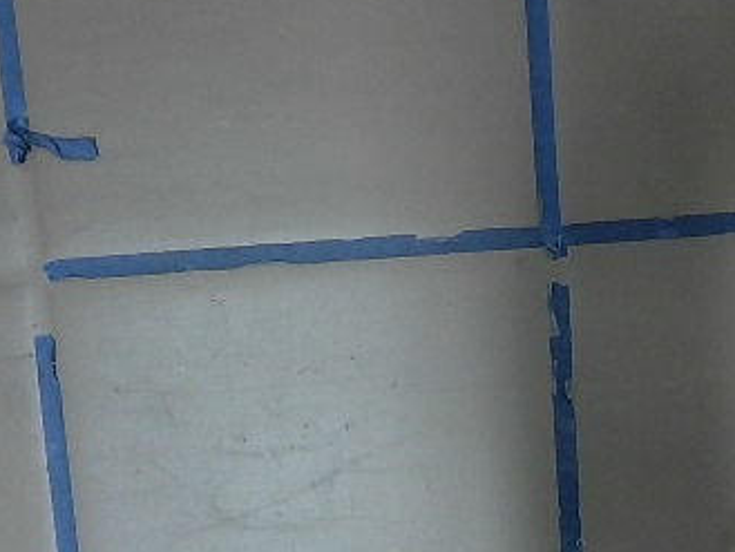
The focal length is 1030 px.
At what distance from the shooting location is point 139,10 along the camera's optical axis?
0.474 meters

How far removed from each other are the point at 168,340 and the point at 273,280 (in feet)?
0.187

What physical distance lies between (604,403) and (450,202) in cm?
11.8

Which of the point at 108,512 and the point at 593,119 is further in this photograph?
the point at 108,512

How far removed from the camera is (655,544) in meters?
0.479

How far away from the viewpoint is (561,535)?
48.2cm

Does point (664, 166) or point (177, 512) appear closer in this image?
point (664, 166)

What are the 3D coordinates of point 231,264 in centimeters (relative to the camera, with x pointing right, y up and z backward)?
(-6.3, 0.5, -48.3)

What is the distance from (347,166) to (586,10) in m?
0.128

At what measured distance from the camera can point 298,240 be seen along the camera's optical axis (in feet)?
1.573

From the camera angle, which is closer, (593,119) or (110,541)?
(593,119)

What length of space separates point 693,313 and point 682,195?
5.5cm

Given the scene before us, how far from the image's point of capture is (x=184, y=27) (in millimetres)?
473

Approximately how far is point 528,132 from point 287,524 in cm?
21.6

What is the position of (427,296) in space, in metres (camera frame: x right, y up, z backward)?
(0.028, -0.009, -0.477)

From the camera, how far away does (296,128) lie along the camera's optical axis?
0.474m

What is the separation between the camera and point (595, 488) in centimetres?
47.9

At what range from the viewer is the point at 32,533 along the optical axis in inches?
19.77

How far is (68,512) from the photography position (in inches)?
19.68

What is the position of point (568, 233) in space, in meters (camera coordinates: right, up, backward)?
(0.092, 0.019, -0.470)

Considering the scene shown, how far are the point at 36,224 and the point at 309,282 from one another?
128 millimetres
